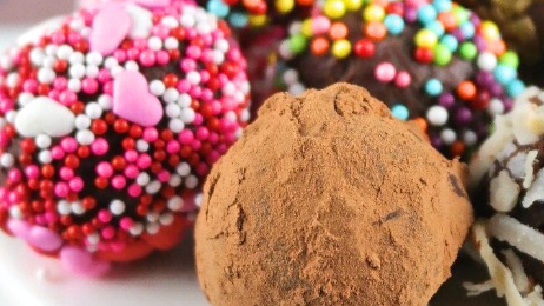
Would you mind estimating how wide the chocolate truffle located at (107, 128) is? -> 0.034 m
I want to know how far the chocolate truffle located at (107, 128) is from the camera. -> 0.220 m
If I'm looking through this camera, how far away is the cocoa powder dusted truffle located at (327, 220)? -> 0.205 m
